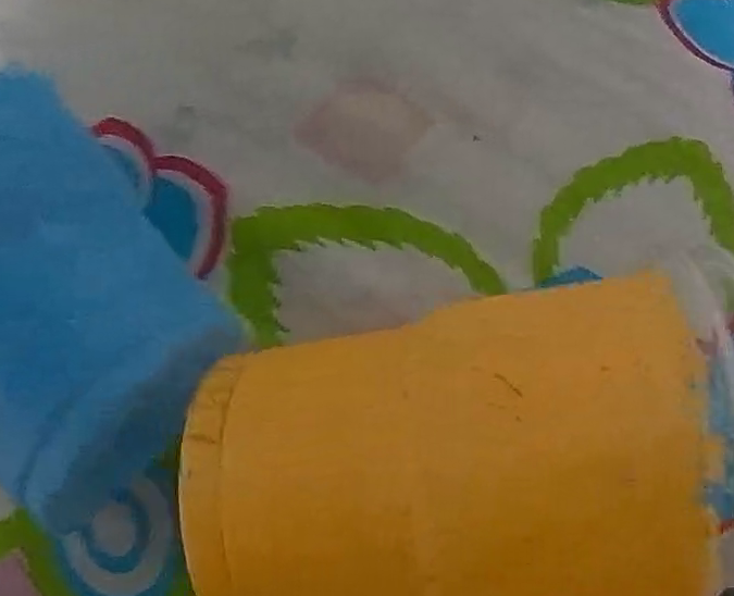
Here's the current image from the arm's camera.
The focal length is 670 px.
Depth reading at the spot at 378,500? 3.1 inches or so.
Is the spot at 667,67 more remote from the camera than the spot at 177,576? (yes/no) yes
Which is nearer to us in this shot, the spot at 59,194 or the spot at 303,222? The spot at 59,194 is nearer.
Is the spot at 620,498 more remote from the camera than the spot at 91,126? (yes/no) no
